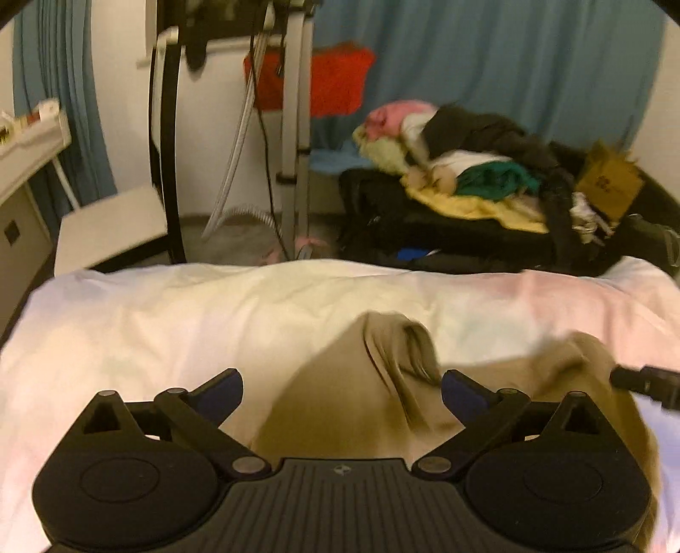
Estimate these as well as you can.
Depth of the surface at (463, 71) from the viewer?
Options: 87.6 centimeters | 40.9 centimeters | 187.7 centimeters | 402.4 centimeters
Answer:
87.6 centimeters
Where along the depth axis is the surface at (538, 319), counting from the camera?
Options: 28.8 centimeters | 49.2 centimeters
Answer:
28.8 centimeters
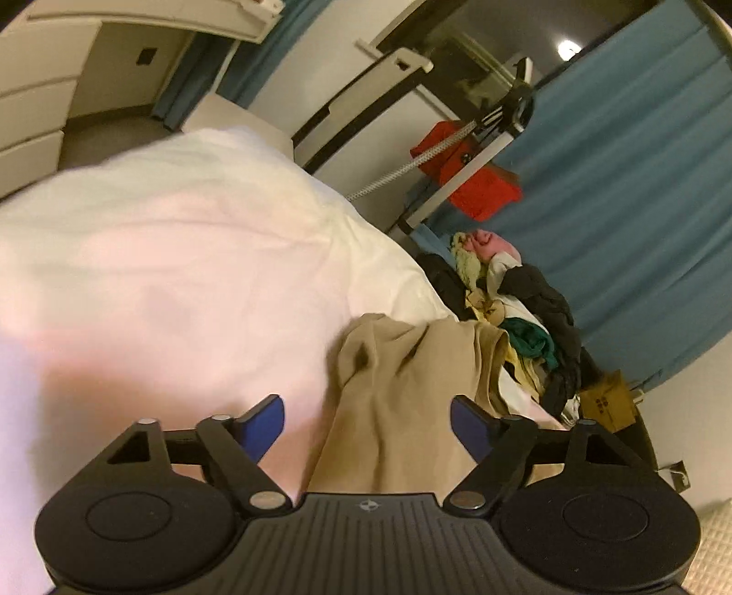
Depth of the surface at (205, 76) from the viewer?
Options: 108.4 centimeters | 54.6 centimeters
Answer:
108.4 centimeters
Where along the depth axis is the surface at (632, 209), counting from the camera?
Options: 109.5 centimeters | 64.9 centimeters | 38.4 centimeters
Answer:
109.5 centimeters
